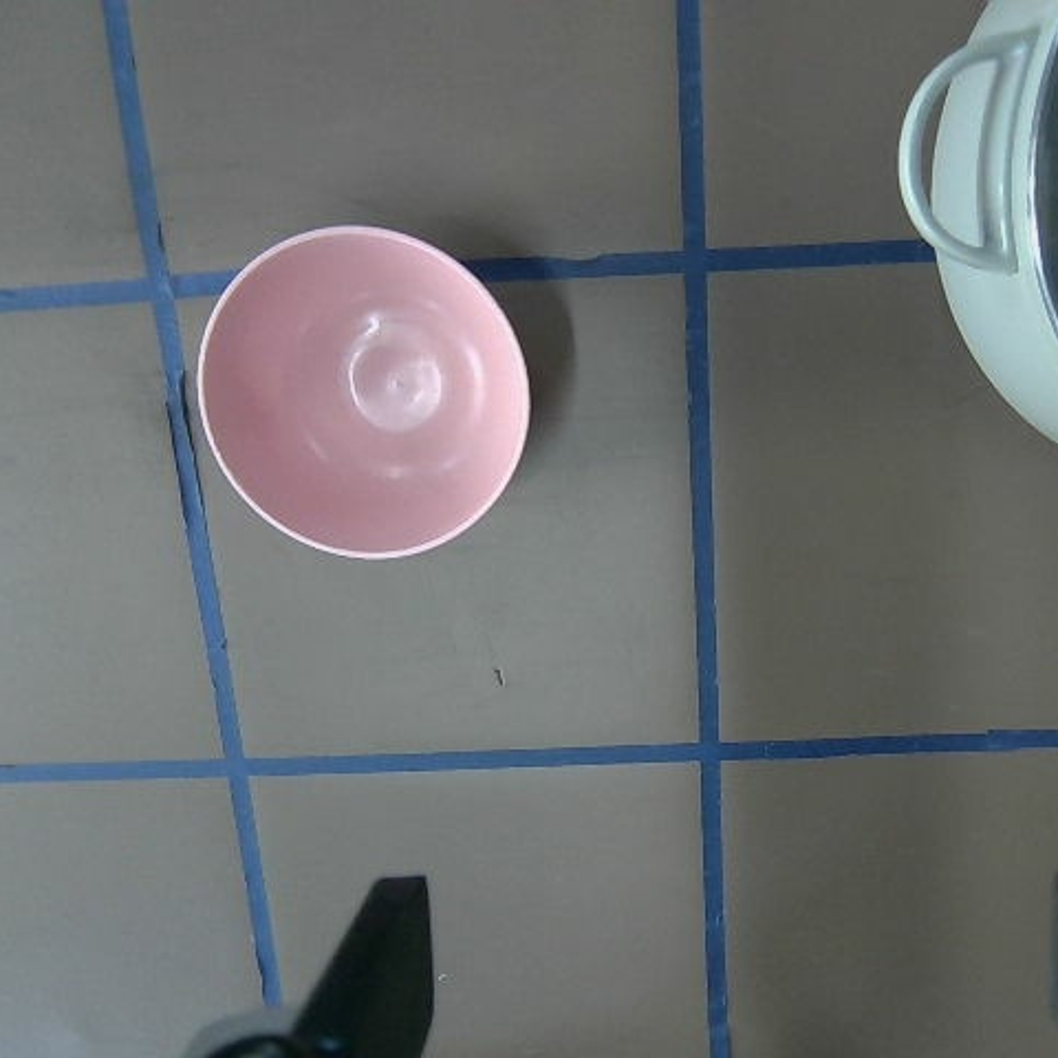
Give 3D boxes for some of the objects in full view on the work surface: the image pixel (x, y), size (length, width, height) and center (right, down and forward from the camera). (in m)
pink bowl: [364, 393], [0.130, 0.128, 0.053], [-0.063, -0.059, 0.450] m

